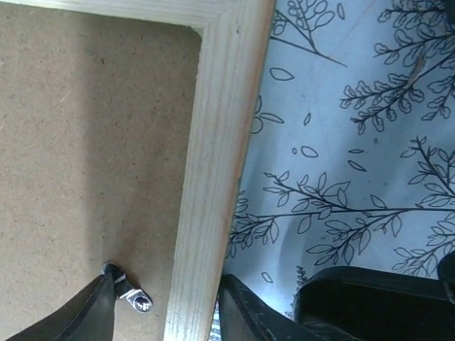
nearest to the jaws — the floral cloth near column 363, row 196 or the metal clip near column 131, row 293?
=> The metal clip.
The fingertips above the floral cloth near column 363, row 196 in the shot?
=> No.
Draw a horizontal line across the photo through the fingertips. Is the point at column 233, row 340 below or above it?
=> Below.
